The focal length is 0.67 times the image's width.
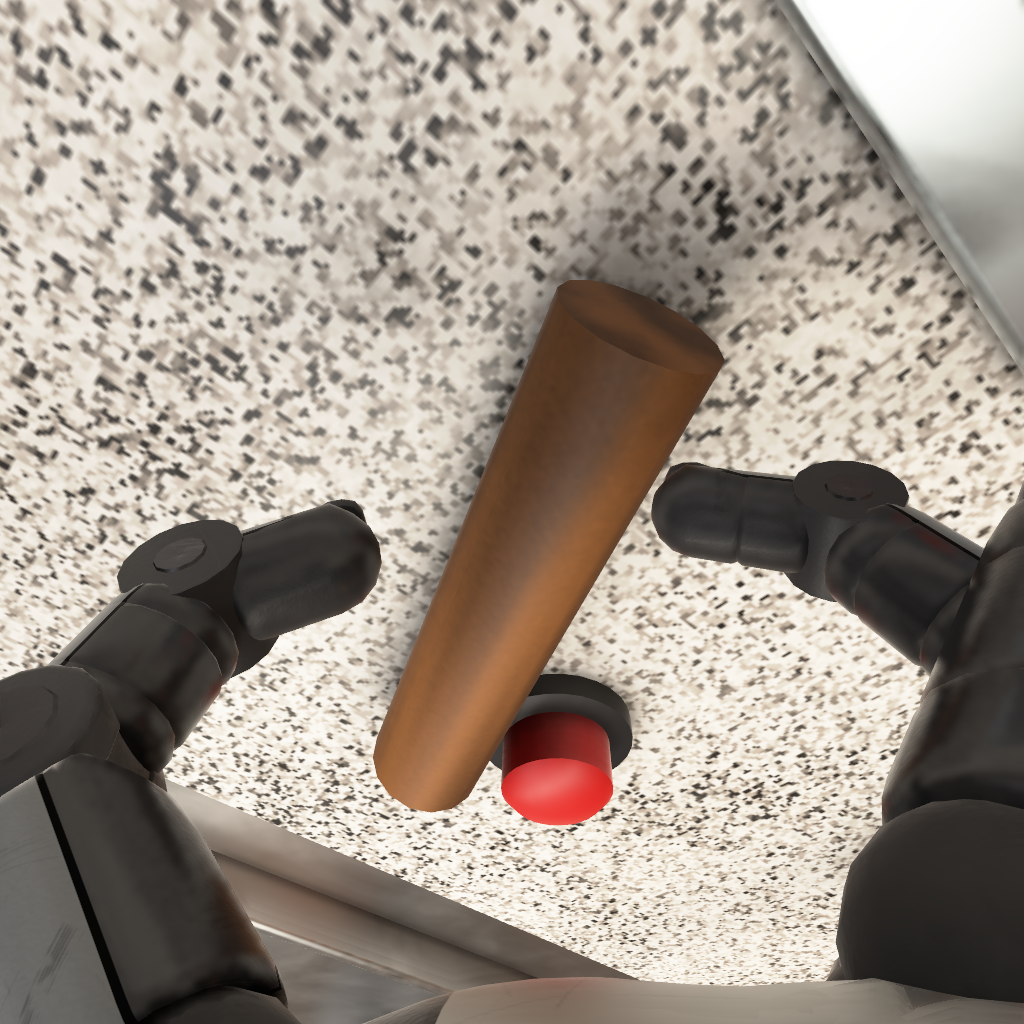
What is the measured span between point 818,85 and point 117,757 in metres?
0.157

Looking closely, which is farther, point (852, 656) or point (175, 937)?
point (852, 656)

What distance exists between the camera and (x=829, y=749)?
0.251 meters

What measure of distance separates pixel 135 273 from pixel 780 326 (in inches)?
5.59

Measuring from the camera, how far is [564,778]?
21.4 centimetres

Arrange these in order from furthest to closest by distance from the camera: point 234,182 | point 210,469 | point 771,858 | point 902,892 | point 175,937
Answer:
point 771,858 → point 210,469 → point 234,182 → point 175,937 → point 902,892

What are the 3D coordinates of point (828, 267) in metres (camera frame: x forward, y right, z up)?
(0.148, 0.067, 0.051)

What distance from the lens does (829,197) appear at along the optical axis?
5.49 inches

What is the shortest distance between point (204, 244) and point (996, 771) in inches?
6.28

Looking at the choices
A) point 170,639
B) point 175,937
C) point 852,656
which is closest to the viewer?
point 175,937

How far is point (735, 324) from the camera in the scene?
0.512 feet

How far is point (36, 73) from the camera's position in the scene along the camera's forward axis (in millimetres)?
130

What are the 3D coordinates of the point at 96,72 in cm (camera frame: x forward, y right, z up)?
(13.0, -7.7, 8.1)

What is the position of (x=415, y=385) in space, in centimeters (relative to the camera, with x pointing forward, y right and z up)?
(16.7, -2.3, 3.0)

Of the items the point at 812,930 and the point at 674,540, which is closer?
the point at 674,540

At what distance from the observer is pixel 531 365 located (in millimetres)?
141

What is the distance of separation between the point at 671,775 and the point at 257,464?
0.187 meters

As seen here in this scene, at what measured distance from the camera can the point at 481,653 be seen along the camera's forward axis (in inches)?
6.80

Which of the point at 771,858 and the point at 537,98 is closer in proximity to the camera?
the point at 537,98

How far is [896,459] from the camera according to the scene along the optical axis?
17.6 cm

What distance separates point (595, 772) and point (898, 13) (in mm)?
195

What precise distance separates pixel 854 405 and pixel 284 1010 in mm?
162

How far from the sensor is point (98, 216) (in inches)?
5.74
